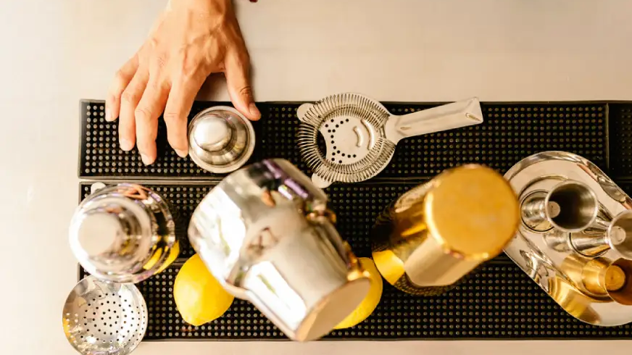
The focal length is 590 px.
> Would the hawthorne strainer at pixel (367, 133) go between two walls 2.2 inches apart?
no
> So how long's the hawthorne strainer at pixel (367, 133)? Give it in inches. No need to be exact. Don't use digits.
seven inches
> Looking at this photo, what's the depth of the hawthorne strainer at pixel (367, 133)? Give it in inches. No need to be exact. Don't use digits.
twenty-three inches
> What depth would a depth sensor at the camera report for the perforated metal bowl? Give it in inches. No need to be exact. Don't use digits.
twenty-two inches
